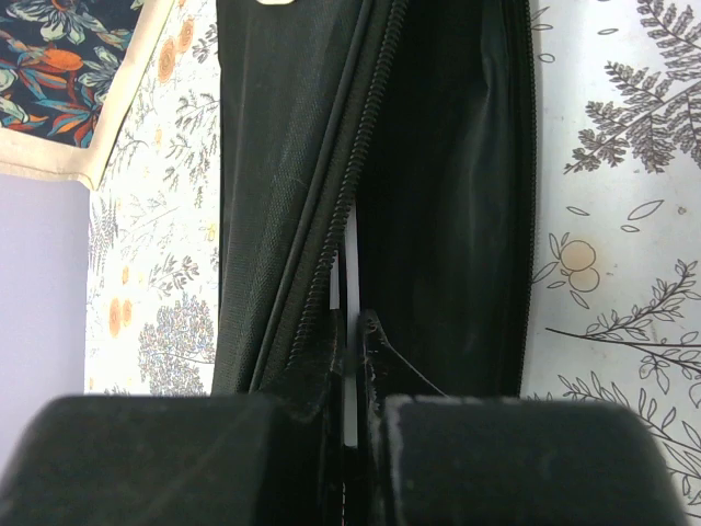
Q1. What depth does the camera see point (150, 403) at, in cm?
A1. 3.3 centimetres or so.

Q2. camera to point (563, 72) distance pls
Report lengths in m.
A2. Estimated at 0.138 metres.

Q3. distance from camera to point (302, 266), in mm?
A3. Maybe 120 millimetres.

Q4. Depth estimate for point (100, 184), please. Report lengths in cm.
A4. It's 51.3 centimetres away.

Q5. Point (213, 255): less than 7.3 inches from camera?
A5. no

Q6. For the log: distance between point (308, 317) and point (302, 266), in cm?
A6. It comes to 1.4 centimetres.

